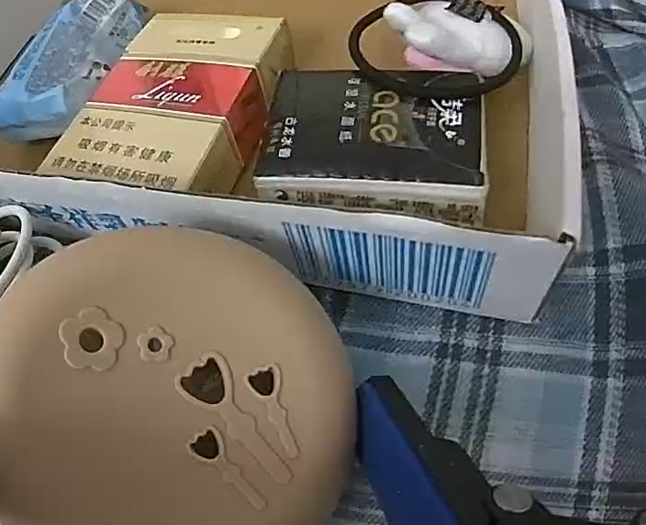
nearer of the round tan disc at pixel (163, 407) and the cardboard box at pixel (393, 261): the round tan disc
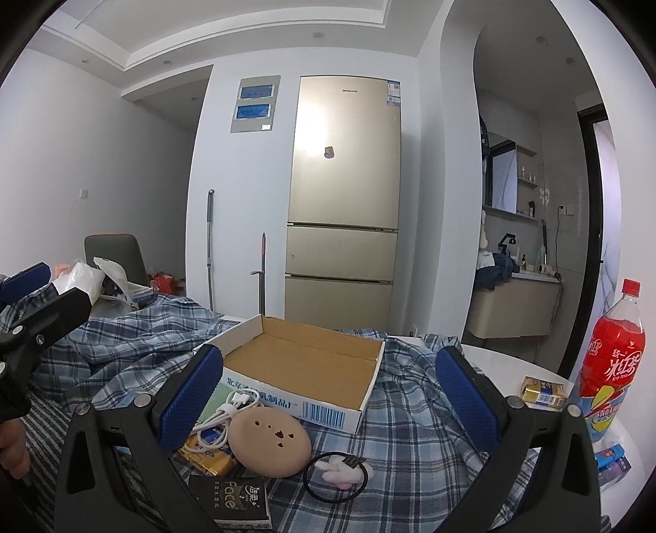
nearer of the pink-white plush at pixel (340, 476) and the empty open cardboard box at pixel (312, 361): the pink-white plush
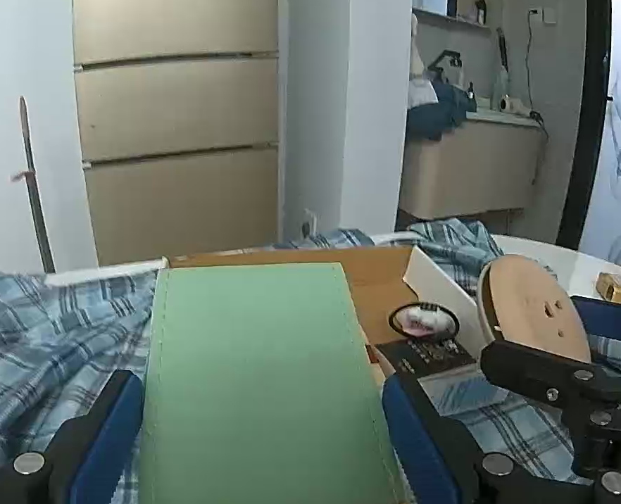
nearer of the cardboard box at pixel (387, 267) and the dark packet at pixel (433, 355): the dark packet
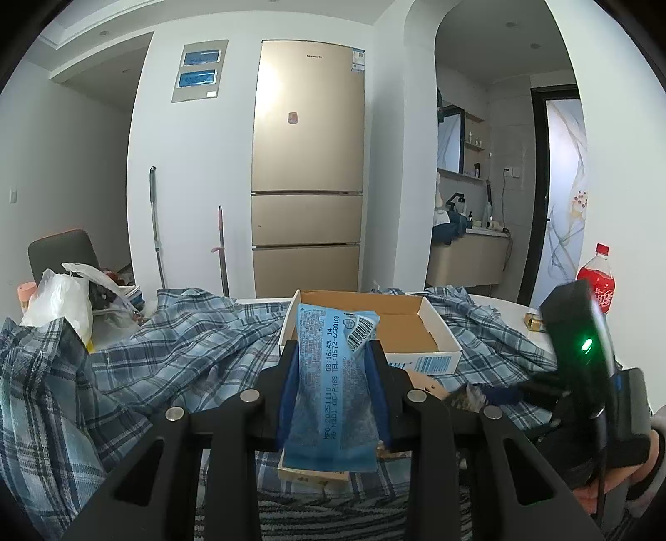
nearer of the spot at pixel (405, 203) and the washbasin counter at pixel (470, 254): the spot at pixel (405, 203)
